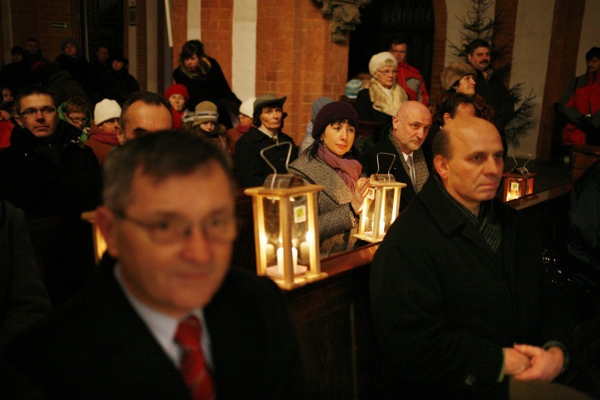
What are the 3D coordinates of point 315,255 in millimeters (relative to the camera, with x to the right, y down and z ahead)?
(67, 242, 2531)

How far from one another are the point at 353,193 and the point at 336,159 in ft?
0.93

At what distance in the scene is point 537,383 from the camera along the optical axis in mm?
2234

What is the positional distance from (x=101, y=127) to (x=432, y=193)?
149 inches

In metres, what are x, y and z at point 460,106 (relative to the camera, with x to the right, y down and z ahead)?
(1.36, -0.80, 4.93)

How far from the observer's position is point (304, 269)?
2.52 meters

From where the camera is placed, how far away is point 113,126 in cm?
530

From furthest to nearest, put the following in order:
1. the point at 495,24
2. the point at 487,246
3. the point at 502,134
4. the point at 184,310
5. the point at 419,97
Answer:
the point at 495,24
the point at 419,97
the point at 502,134
the point at 487,246
the point at 184,310

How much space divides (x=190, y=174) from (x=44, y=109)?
9.51ft

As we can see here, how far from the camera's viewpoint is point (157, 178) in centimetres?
125

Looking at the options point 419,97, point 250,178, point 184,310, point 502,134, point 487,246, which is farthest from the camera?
point 419,97

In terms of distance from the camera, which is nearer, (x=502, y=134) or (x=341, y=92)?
(x=502, y=134)

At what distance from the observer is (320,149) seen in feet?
12.5

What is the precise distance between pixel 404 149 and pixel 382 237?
1104 mm

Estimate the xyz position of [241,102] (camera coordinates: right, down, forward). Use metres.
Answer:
(-0.78, -1.29, 7.70)

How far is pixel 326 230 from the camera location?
11.0 feet

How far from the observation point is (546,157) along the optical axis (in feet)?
38.6

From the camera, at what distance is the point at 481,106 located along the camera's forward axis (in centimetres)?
509

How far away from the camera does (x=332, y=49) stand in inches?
318

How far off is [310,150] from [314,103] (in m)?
2.67

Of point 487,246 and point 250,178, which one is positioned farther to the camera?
point 250,178

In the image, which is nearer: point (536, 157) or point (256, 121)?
point (256, 121)

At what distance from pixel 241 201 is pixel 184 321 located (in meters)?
2.40
